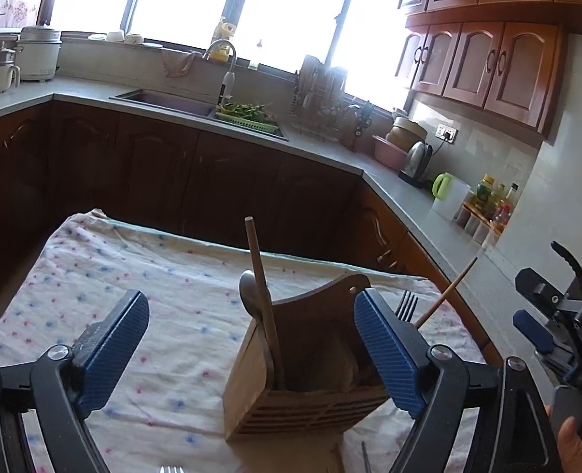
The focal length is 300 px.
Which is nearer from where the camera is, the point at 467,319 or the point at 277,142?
the point at 467,319

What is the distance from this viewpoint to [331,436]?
284 mm

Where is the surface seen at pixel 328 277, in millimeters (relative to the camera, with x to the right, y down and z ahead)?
(70, 75, 542)

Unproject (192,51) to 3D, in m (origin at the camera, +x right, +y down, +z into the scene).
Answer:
(-0.556, -1.095, 1.450)

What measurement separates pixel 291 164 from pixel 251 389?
1.092 m

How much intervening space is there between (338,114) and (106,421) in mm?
1583

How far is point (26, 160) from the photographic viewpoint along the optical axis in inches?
32.79

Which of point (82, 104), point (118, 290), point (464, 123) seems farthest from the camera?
point (464, 123)

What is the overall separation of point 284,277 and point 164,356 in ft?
0.813

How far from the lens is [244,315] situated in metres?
0.400

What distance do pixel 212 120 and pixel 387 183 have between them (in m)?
0.779

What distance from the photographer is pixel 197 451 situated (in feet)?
0.722

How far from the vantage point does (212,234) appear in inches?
52.61

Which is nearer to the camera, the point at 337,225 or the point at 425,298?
the point at 425,298

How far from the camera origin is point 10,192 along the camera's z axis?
0.776 m

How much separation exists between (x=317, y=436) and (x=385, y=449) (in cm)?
9.4

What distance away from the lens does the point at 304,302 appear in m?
0.234

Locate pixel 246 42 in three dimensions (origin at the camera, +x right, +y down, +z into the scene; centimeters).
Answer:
(-23.4, -115.9, 150.6)

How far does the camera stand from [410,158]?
1.390 meters

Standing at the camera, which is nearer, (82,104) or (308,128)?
(82,104)

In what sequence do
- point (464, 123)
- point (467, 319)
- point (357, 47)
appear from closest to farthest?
point (467, 319) → point (464, 123) → point (357, 47)

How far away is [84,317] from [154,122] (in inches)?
38.11

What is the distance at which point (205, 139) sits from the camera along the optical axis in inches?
43.37
